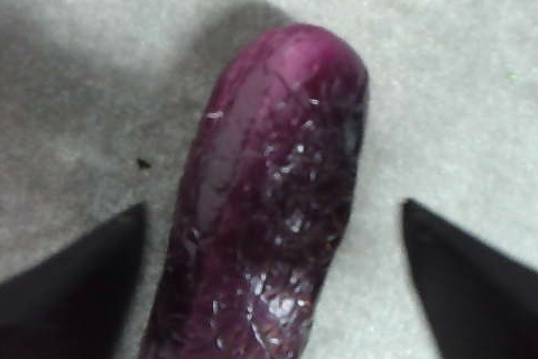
At what distance from the camera does the eggplant at (266, 202) appear? Round it.
11 centimeters.

